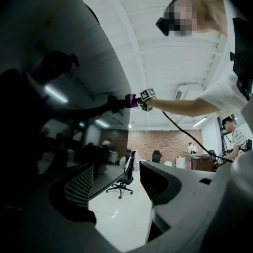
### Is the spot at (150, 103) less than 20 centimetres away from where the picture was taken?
no

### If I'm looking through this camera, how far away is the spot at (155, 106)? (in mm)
In this image, the depth of the spot at (155, 106) is roughly 470 millimetres.

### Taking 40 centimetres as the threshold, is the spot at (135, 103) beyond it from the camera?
yes

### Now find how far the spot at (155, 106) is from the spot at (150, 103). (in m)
Straight-line distance, the spot at (150, 103) to the spot at (155, 106): 0.038 metres.

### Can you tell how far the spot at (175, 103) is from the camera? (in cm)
The spot at (175, 103) has a depth from the camera of 40.0 centimetres.

